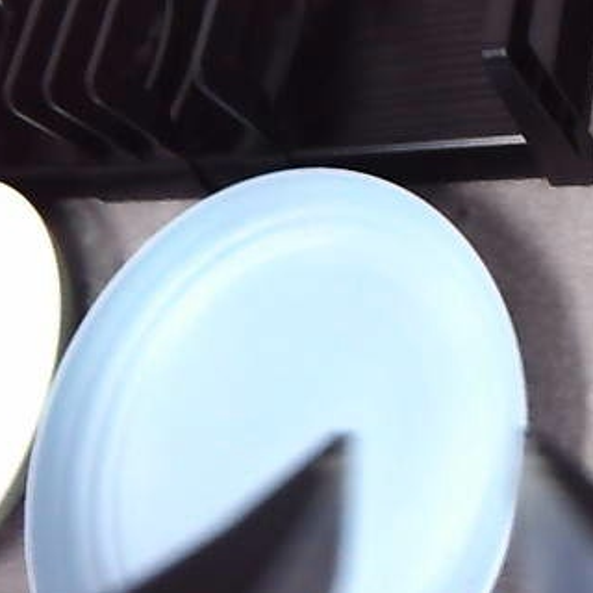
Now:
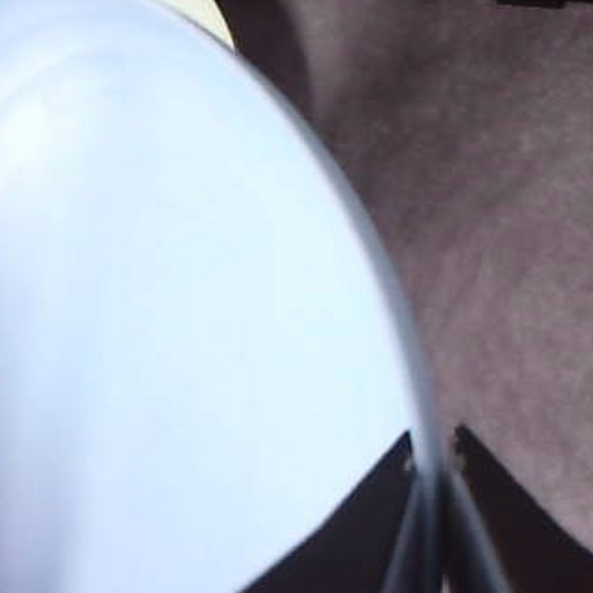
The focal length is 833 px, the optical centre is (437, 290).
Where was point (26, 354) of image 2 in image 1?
out of view
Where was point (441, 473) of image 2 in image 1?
on the gripper
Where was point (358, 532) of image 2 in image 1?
on the gripper
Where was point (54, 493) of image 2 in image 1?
out of view
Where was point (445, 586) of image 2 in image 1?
on the gripper
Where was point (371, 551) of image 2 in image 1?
on the gripper
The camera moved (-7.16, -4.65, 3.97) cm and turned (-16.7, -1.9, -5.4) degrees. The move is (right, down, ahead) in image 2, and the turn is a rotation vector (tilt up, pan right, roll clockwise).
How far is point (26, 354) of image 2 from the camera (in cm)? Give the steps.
Match in image 1: out of view, so can't triangulate
Depth ≈ 20.2 cm
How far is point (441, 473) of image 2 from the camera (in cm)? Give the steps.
Match in image 1: it moves with the camera, so can't triangulate
Depth ≈ 11.6 cm
